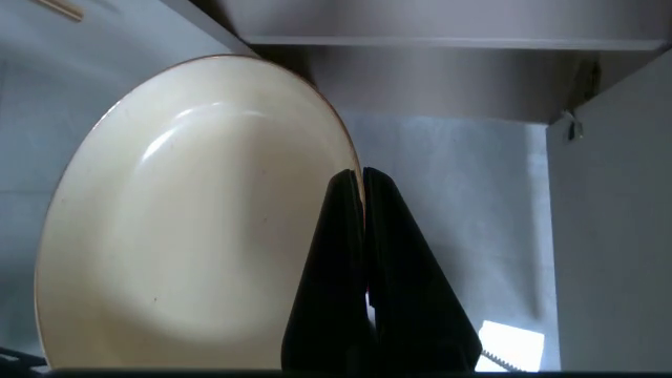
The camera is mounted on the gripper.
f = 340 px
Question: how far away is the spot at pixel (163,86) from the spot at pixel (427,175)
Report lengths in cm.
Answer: 64.1 centimetres

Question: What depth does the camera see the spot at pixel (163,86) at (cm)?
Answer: 16.8 centimetres

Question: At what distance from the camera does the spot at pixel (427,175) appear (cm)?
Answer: 74.1 centimetres

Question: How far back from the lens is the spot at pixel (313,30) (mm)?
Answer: 364 millimetres

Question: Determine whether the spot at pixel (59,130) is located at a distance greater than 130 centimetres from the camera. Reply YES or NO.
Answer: NO

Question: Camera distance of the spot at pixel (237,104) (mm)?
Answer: 168 millimetres

